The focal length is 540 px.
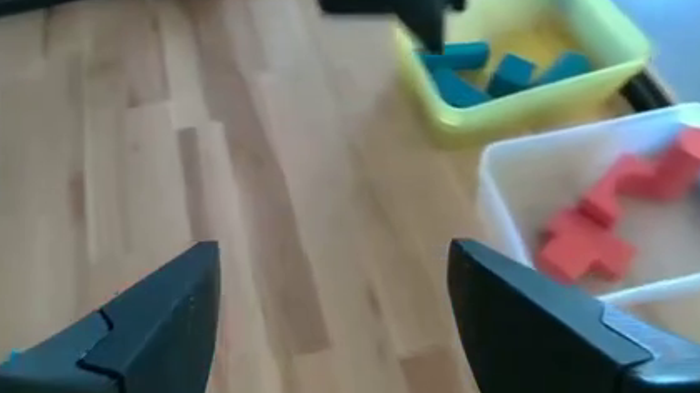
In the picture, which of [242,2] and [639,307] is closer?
[639,307]

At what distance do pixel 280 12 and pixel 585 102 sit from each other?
31.4 centimetres

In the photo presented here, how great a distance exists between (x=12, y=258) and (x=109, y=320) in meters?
0.44

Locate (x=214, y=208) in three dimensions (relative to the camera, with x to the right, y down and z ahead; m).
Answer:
(-0.118, 0.011, 0.455)

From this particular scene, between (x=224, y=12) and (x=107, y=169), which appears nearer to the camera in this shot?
(x=107, y=169)

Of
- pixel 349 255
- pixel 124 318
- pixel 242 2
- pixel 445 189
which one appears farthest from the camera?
pixel 242 2

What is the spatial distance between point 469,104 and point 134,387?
1.470 feet

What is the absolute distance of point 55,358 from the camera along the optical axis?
0.06 metres

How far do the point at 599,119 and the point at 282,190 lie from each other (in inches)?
11.62

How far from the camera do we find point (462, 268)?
4.02 inches

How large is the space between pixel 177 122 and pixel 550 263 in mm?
342

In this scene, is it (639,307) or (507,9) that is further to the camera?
(507,9)

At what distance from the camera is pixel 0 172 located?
464 mm

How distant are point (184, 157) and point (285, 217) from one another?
0.373 ft

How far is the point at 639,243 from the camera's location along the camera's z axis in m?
0.45

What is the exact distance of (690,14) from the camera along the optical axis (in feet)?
6.03

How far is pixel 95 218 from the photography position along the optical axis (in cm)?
44.5

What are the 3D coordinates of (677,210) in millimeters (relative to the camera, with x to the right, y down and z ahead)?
(261, 10, 466)

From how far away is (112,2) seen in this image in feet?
1.90

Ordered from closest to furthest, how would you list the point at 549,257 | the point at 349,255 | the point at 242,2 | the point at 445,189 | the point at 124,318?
the point at 124,318 → the point at 549,257 → the point at 349,255 → the point at 445,189 → the point at 242,2

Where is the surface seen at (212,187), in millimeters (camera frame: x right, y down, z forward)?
(-122, -8, 465)

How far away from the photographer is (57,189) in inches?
18.03

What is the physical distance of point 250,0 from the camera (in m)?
0.58
